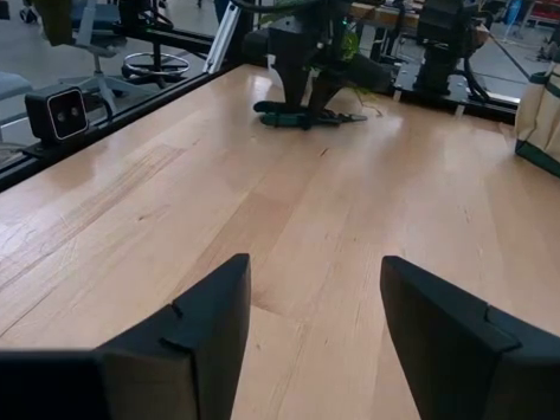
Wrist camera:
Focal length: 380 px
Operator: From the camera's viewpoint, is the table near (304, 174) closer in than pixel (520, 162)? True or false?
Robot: true
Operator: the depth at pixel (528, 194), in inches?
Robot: 17.0 inches
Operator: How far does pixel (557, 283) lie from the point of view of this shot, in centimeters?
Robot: 31.0 centimeters
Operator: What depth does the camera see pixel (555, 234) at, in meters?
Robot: 0.369 meters
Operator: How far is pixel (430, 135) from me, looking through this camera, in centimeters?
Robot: 54.1 centimeters
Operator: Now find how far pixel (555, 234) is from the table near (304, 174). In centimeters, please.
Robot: 25.5 centimeters
